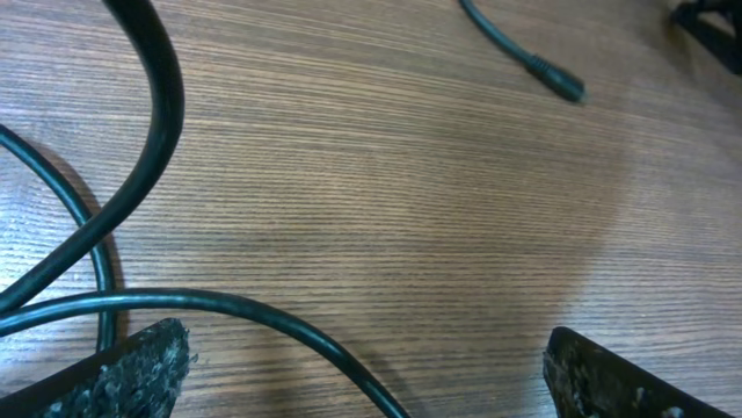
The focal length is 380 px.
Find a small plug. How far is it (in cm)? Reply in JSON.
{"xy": [568, 86], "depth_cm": 23.4}
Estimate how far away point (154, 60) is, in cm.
6.3
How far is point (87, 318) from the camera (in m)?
0.126
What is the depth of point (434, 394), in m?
0.152
